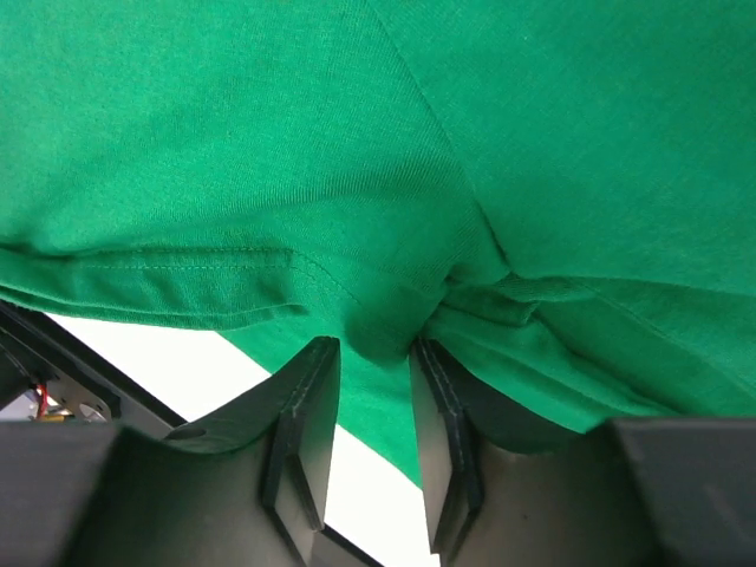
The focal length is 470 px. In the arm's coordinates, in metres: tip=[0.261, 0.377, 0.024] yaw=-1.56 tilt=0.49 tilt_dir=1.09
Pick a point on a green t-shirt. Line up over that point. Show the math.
Green t-shirt: pixel (513, 182)
Going straight down, the gripper lands at: (370, 333)
Gap right in the picture ≈ 0.036 m
Gap up in the picture ≈ 0.062 m
Picture right, in the arm's axes = (cos(yaw), sin(yaw)) = (cos(-1.56), sin(-1.56)) = (0.011, -1.000)
Picture up, in the arm's axes = (-sin(yaw), cos(yaw)) = (1.000, 0.011)
Move = gap right × picture right + gap up × picture up = 0.036 × (0.011, -1.000) + 0.062 × (1.000, 0.011) = (0.062, -0.035) m
New position = tip + move = (0.261, 0.377) + (0.062, -0.035) = (0.323, 0.342) m
Length of the move = √(0.062² + (-0.035)²) = 0.071 m
Lined up before moving (within 0.02 m)? 0.071 ≥ 0.02, so no
